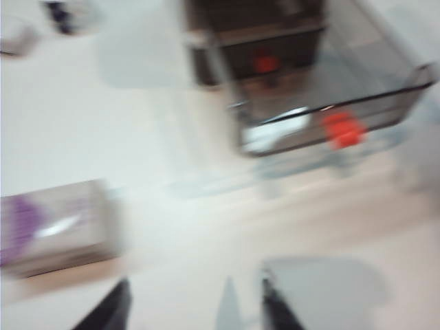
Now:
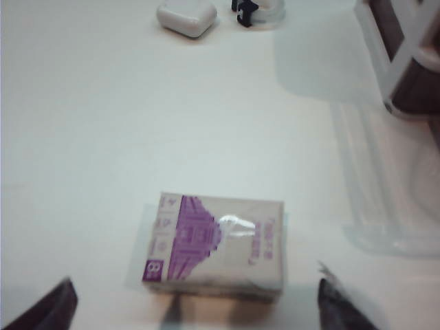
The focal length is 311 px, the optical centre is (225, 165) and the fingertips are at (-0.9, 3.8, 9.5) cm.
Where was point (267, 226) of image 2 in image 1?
[76, 202]
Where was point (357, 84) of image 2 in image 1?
[169, 69]
